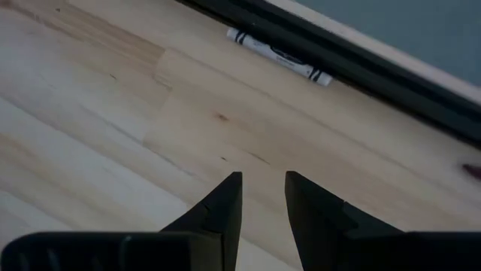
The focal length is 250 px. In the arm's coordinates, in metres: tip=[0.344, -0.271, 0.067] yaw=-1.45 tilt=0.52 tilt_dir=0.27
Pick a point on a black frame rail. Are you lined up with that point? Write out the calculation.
Black frame rail: at (376, 71)
Going straight down, the gripper lands at: (265, 177)
Offset right in the picture ≈ 0.075 m
Offset up in the picture ≈ 0.070 m
Picture right, in the arm's axes = (cos(yaw), sin(yaw)) = (cos(-1.45), sin(-1.45)) = (0.121, -0.993)
Picture up, in the arm's axes = (-sin(yaw), cos(yaw)) = (0.993, 0.121)
Move = offset right × picture right + offset up × picture up = 0.075 × (0.121, -0.993) + 0.070 × (0.993, 0.121) = (0.079, -0.066) m
Target = tip + move = (0.344, -0.271) + (0.079, -0.066) = (0.423, -0.337) m
Length of the move = √(0.079² + (-0.066)²) = 0.103 m
Lined up (within 0.02 m)? 0.103 ≥ 0.02, so no
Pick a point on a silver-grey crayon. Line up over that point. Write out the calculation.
Silver-grey crayon: at (279, 51)
Going straight down, the gripper lands at: (265, 177)
Offset right in the picture ≈ 0.011 m
Offset up in the picture ≈ 0.091 m
Picture right, in the arm's axes = (cos(yaw), sin(yaw)) = (cos(-1.45), sin(-1.45)) = (0.121, -0.993)
Picture up, in the arm's axes = (-sin(yaw), cos(yaw)) = (0.993, 0.121)
Move = offset right × picture right + offset up × picture up = 0.011 × (0.121, -0.993) + 0.091 × (0.993, 0.121) = (0.092, 0.000) m
Target = tip + move = (0.344, -0.271) + (0.092, 0.000) = (0.436, -0.271) m
Length of the move = √(0.092² + 0.000²) = 0.092 m
Lined up before the move (within 0.02 m)? 0.092 ≥ 0.02, so no
